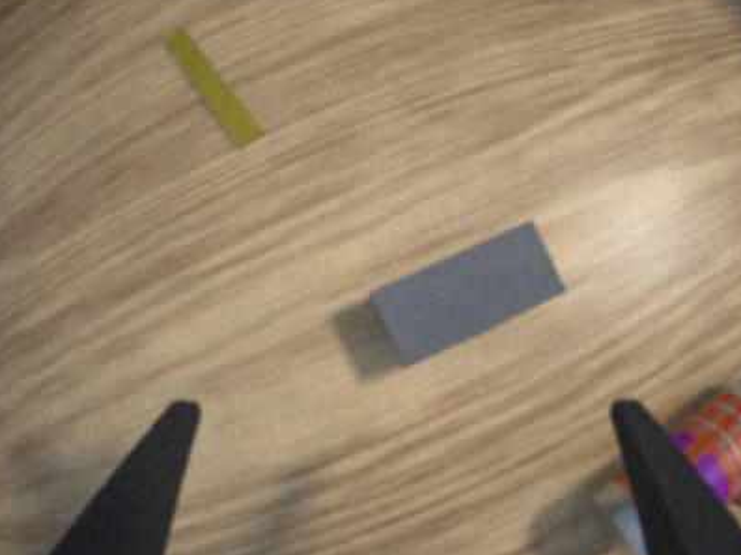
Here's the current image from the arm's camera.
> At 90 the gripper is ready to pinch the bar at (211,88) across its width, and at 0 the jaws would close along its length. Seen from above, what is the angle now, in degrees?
52 deg
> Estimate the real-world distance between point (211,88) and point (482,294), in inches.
8.6 inches
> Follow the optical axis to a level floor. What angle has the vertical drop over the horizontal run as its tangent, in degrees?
81 deg
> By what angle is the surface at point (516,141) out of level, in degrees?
0 deg
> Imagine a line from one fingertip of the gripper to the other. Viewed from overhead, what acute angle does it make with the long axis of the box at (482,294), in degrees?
24 deg
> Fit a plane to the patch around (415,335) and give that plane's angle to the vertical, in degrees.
90 deg
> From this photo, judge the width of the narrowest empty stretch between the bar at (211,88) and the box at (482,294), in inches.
4.9 inches
